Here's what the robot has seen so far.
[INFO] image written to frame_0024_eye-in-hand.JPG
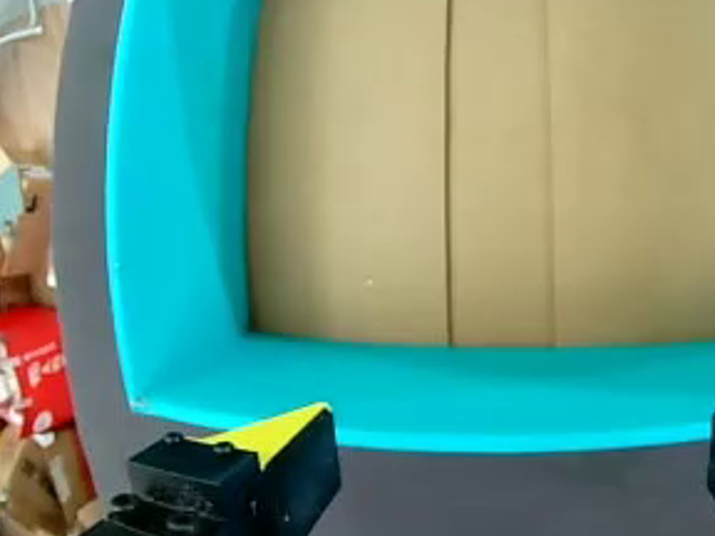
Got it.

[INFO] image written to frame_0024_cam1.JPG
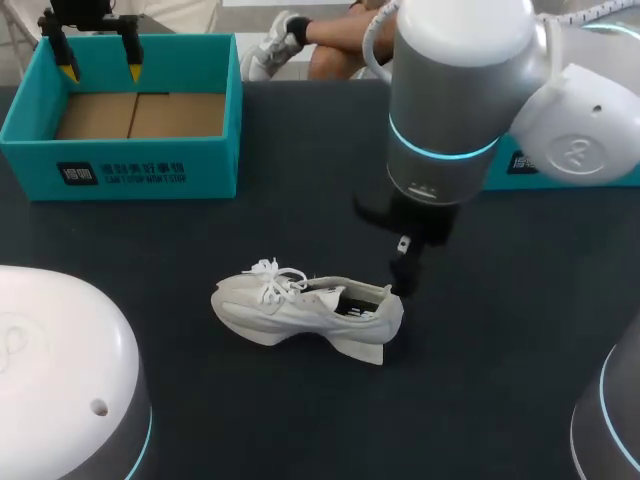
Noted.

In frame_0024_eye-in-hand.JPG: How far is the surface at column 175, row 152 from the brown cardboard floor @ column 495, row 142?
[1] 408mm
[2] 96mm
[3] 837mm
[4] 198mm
4

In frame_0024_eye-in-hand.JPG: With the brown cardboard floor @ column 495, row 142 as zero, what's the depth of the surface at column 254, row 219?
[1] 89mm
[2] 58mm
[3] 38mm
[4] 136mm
2

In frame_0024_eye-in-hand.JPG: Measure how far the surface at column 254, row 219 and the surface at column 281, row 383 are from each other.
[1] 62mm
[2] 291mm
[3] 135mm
3

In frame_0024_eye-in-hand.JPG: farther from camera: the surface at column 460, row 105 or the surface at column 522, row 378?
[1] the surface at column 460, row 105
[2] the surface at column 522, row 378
1

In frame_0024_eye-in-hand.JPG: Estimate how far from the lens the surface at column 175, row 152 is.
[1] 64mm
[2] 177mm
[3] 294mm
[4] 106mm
3

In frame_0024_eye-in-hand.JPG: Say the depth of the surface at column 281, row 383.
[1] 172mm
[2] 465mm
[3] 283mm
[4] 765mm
3

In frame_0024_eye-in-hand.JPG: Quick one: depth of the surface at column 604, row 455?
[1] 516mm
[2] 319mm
2

